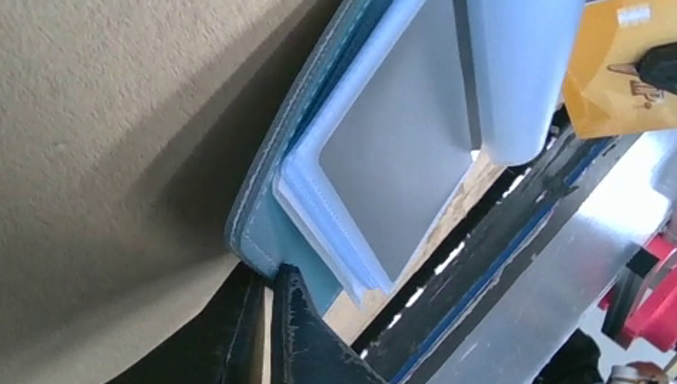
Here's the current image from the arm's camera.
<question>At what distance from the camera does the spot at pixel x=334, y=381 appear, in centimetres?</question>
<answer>7.9 cm, roughly.</answer>
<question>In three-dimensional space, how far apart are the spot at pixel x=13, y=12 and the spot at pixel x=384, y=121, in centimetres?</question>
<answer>Roughly 8.6 cm in a straight line.</answer>
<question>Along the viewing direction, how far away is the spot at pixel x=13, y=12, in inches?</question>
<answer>Approximately 3.2 in.</answer>
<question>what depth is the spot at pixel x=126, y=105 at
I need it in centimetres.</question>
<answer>About 10.3 cm.</answer>
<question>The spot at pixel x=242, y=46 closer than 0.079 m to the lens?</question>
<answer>Nope.</answer>
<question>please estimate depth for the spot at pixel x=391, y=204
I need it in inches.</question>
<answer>Around 6.7 in.</answer>
